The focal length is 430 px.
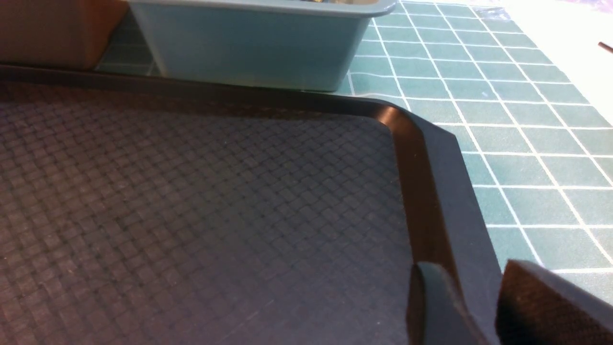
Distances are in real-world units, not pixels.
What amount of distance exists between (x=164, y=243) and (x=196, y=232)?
0.02 meters

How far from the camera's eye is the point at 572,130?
396 millimetres

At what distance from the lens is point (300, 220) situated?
0.935ft

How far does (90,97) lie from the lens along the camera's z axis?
0.37 meters

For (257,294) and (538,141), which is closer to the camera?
(257,294)

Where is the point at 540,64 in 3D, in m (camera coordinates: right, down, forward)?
(0.252, -0.129, 0.487)

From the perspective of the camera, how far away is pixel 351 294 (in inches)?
9.75

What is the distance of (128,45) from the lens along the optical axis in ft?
1.44

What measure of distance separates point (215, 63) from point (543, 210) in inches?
11.31

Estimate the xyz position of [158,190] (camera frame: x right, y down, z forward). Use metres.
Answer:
(-0.106, 0.007, 0.294)

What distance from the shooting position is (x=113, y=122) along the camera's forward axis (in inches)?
13.55

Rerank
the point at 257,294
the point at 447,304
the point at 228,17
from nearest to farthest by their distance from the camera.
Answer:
the point at 447,304, the point at 257,294, the point at 228,17

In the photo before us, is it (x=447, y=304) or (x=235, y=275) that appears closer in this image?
(x=447, y=304)

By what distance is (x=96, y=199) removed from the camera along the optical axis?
11.21 inches

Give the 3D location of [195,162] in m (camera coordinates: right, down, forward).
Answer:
(-0.088, -0.013, 0.317)

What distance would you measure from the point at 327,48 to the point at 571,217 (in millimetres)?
227

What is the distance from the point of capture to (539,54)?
0.51 m

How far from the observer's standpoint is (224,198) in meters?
0.29

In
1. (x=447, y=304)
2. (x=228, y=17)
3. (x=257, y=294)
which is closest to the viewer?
(x=447, y=304)

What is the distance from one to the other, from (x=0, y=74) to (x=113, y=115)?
0.367 ft

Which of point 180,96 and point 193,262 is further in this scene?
point 180,96

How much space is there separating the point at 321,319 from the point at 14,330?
0.508ft

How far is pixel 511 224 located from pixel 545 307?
23.6 cm
